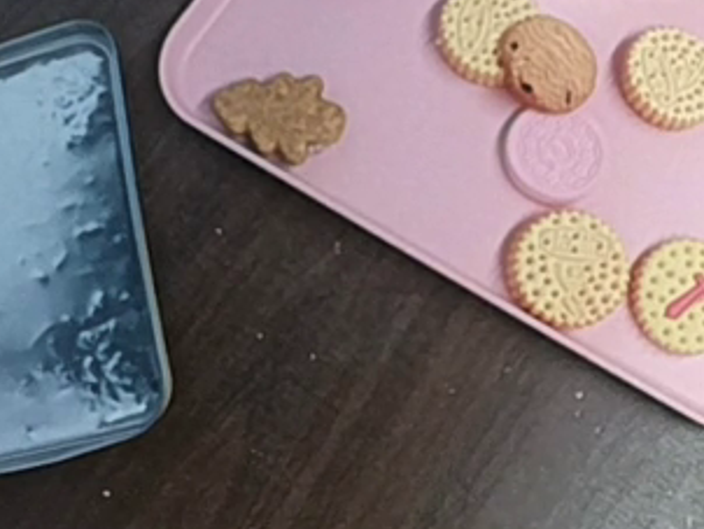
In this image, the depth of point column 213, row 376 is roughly 311 mm.
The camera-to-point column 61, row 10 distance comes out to 348 mm.
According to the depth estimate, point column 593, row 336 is 303 mm from the camera.
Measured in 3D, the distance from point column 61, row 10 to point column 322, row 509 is 256 mm.
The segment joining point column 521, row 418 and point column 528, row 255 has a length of 65 mm.
